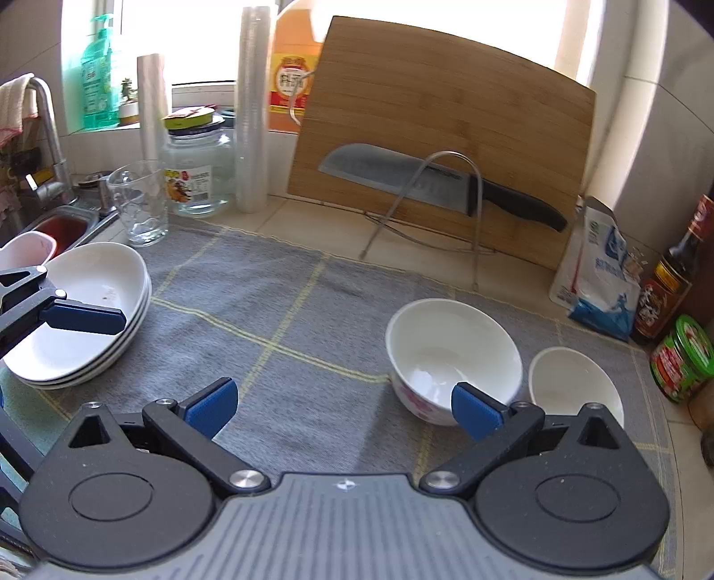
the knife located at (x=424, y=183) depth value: 35.2cm
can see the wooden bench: no
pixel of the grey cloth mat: (x=290, y=312)
